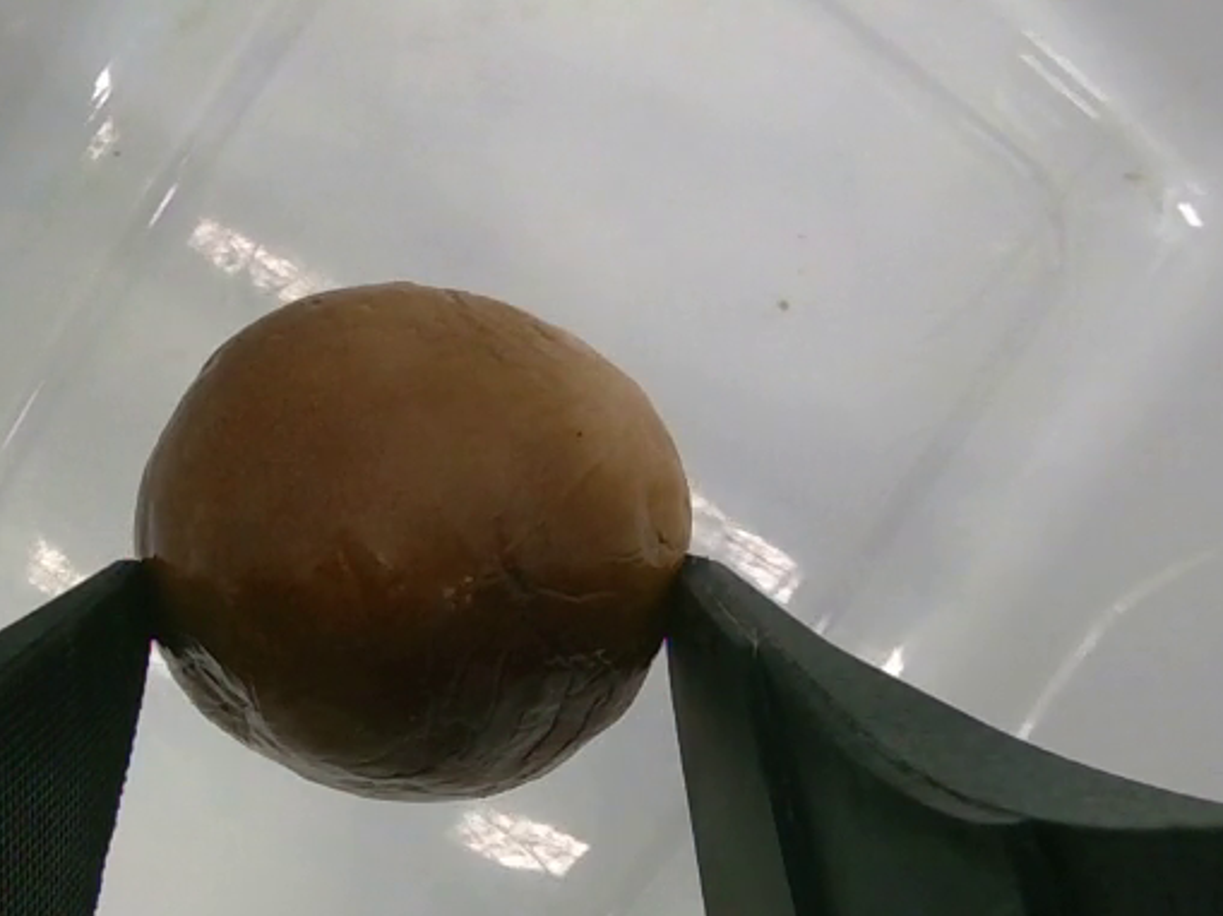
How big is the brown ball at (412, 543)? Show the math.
Physical span ≈ 6.8 cm
Edge pixels: (167, 427), (651, 657)
Span in the image = √((651 − 167)² + (657 − 427)²) = 536 px
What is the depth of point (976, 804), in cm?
6.5
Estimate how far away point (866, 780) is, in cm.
7.7
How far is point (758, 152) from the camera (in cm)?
25.6
